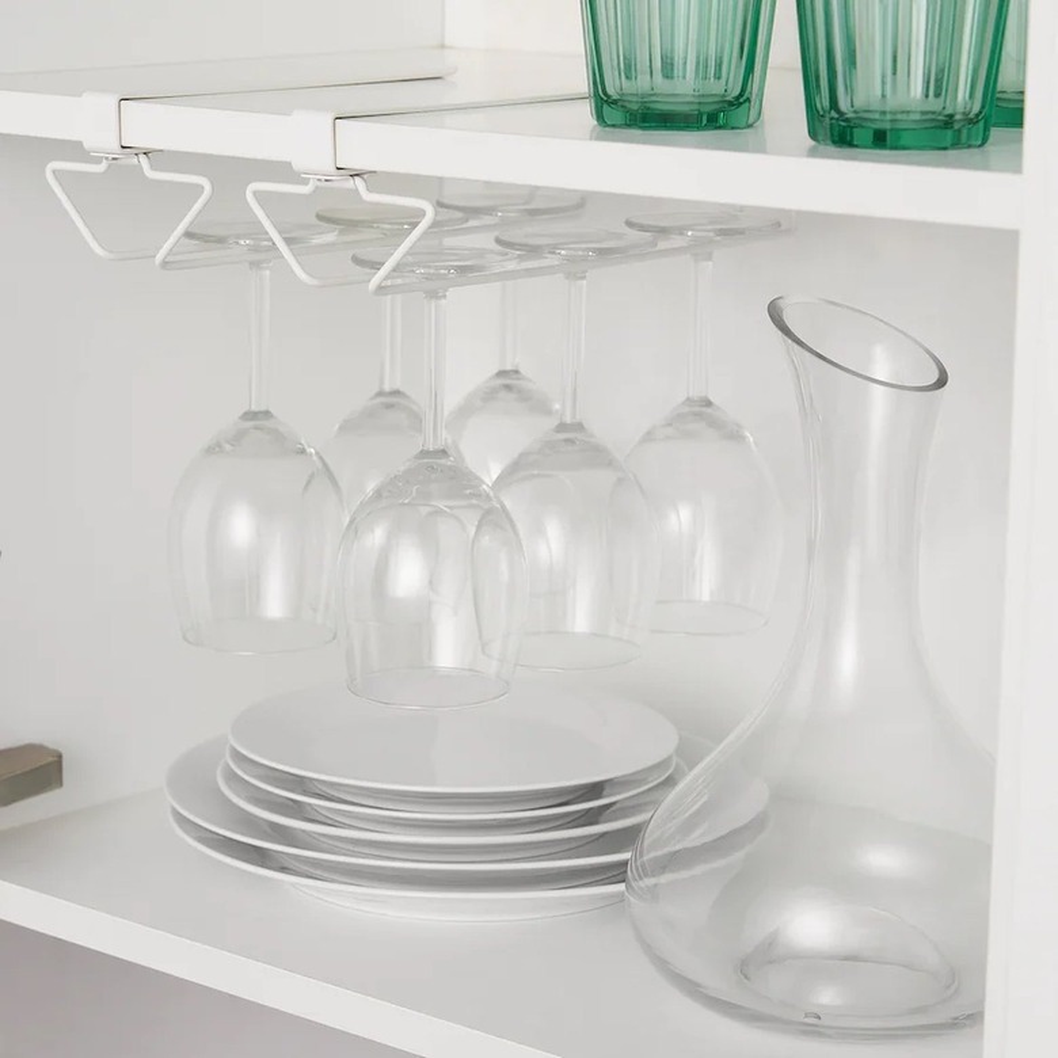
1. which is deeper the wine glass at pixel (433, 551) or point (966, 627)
Probably point (966, 627).
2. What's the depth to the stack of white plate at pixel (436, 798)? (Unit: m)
The stack of white plate at pixel (436, 798) sits about 1.324 metres away.
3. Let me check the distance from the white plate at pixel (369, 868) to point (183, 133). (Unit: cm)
That's roughly 33.6 centimetres.
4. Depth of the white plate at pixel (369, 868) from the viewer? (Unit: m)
I'd say 1.303 metres.
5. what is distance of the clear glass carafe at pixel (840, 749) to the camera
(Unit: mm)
1174 millimetres, roughly.
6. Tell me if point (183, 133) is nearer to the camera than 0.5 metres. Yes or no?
No
